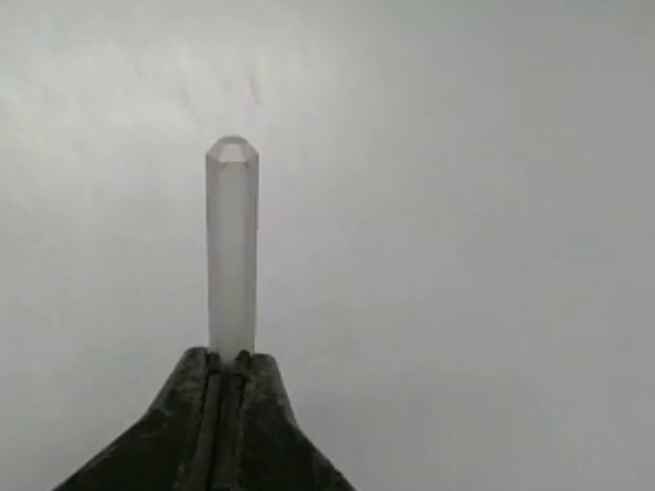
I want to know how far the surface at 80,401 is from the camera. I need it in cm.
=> 27.5
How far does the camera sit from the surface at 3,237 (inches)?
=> 10.6
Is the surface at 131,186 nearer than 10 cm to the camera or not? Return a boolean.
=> false
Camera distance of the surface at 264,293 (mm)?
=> 284
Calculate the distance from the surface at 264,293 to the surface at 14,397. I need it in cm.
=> 8.7
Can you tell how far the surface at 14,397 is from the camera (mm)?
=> 272
